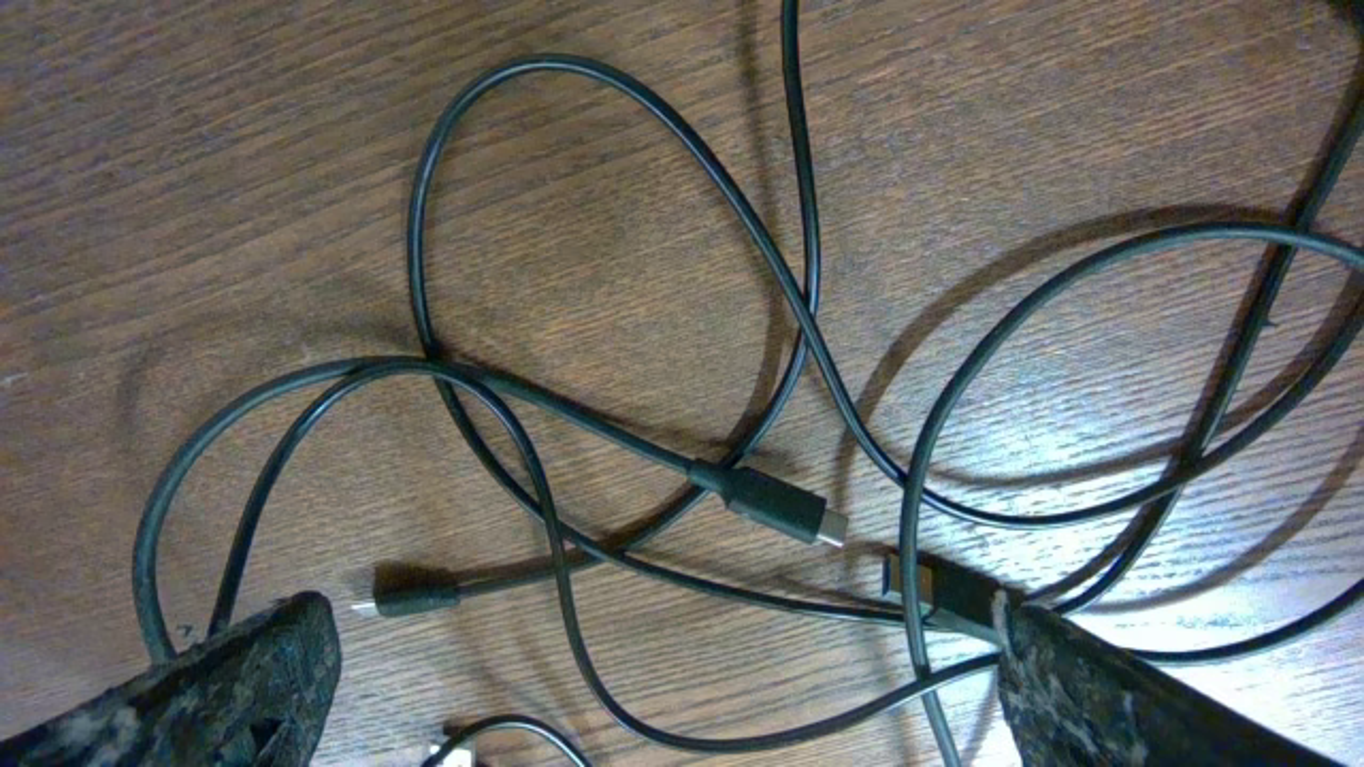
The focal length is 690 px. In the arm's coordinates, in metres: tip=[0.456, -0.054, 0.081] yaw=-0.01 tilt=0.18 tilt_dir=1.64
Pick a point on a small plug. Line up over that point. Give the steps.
Small plug: pixel (764, 499)
Where the gripper would land: (682, 433)
Error right in the picture ≈ 0.020 m
Error up in the picture ≈ -0.015 m
Picture right, in the arm's axes = (cos(yaw), sin(yaw)) = (cos(-0.01), sin(-0.01)) = (1.000, -0.010)
Picture up, in the arm's axes = (-sin(yaw), cos(yaw)) = (0.010, 1.000)
Move = error right · picture right + error up · picture up = 0.020 · (1.000, -0.010) + (-0.015) · (0.010, 1.000) = (0.020, -0.015) m
New position = tip + move = (0.456, -0.054) + (0.020, -0.015) = (0.476, -0.069) m
Length of the move = √(0.020² + (-0.015)²) = 0.025 m
Lined up already (within 0.02 m)? 0.025 ≥ 0.02, so no
